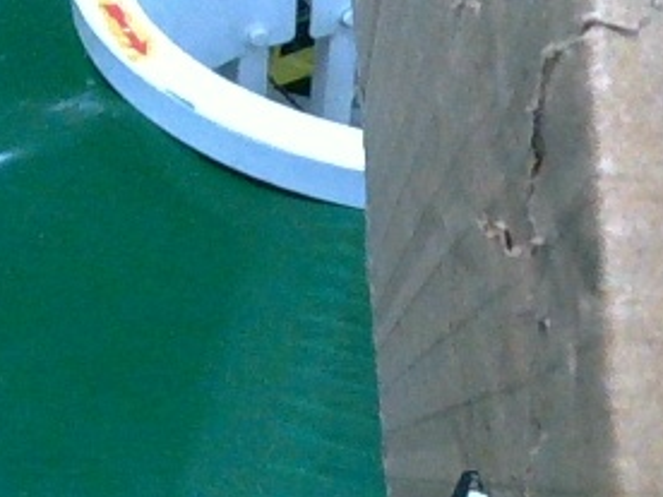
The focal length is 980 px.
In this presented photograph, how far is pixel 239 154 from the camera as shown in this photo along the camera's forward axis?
59.2cm

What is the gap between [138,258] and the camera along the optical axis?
0.57 meters

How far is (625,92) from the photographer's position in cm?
6.1

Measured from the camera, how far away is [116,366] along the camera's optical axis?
51.4 cm

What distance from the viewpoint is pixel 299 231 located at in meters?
0.60

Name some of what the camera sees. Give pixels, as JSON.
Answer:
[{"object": "white inner ring", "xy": [195, 97]}]

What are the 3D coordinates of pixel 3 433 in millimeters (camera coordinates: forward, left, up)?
(481, 155, -89)

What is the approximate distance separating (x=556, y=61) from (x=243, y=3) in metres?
0.91

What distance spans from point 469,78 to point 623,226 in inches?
1.42

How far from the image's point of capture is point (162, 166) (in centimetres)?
63.0

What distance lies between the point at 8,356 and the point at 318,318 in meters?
0.16

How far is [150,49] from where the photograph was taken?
2.084ft

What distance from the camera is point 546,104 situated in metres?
0.07

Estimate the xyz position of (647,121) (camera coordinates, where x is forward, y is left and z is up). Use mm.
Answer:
(61, -20, 8)
